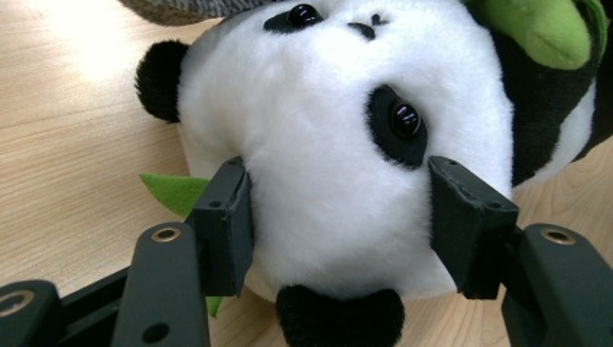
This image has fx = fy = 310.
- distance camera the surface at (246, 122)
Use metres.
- 0.09 m
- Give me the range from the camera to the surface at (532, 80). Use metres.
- 0.10 m
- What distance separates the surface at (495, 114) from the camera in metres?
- 0.09 m
